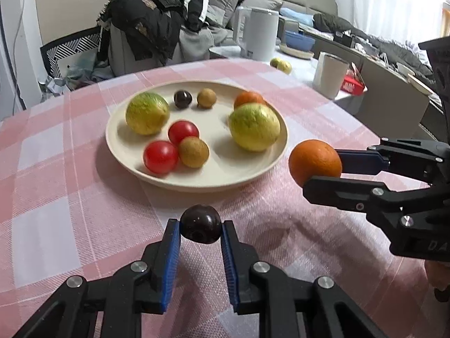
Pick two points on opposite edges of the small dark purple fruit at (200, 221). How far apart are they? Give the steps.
Real size: about 2.3 cm
Opposite edges: (198, 243), (203, 205)
Size in pixels = sqrt((203 - 198)^2 + (243 - 205)^2) = 38 px
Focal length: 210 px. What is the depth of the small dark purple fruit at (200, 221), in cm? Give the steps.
Distance = focal length * real size / size in pixels = 210 * 2.3 / 38 = 12.7 cm
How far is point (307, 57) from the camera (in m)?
0.90
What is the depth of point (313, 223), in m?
0.17
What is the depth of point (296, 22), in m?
1.31
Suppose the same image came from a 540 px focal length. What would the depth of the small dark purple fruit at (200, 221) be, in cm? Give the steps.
Distance = focal length * real size / size in pixels = 540 * 2.3 / 38 = 32.7 cm
